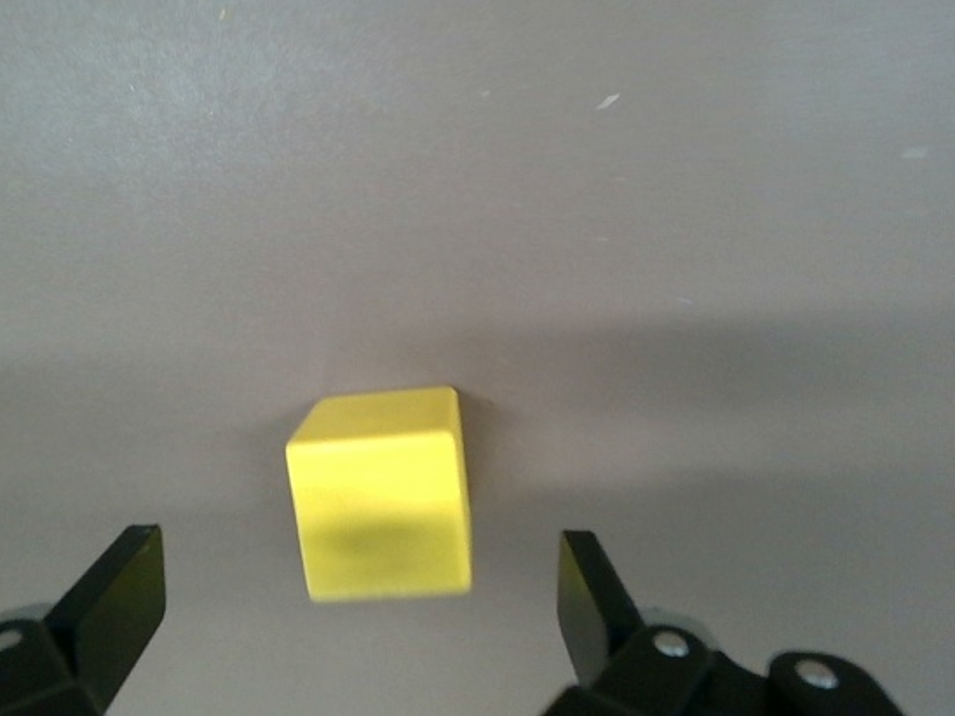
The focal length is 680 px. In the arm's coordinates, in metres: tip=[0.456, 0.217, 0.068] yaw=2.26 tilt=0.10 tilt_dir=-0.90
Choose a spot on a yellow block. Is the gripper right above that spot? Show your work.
Yellow block: pixel (382, 492)
Spot straight below the gripper: (382, 501)
Gap right in the image: about 0.000 m
Gap up in the image: about 0.004 m
Image right, in the arm's axes = (cos(yaw), sin(yaw)) = (cos(2.26), sin(2.26)) = (-0.636, 0.772)
Image up, in the arm's axes = (-sin(yaw), cos(yaw)) = (-0.772, -0.636)
Move = gap right * image right + gap up * image up = 0.000 * (-0.636, 0.772) + 0.004 * (-0.772, -0.636) = (-0.003, -0.003) m
New position = tip + move = (0.456, 0.217) + (-0.003, -0.003) = (0.453, 0.214) m
Length of the move = sqrt((-0.003)^2 + (-0.003)^2) = 0.004 m
Lined up (within 0.02 m)? 0.004 < 0.02, so yes
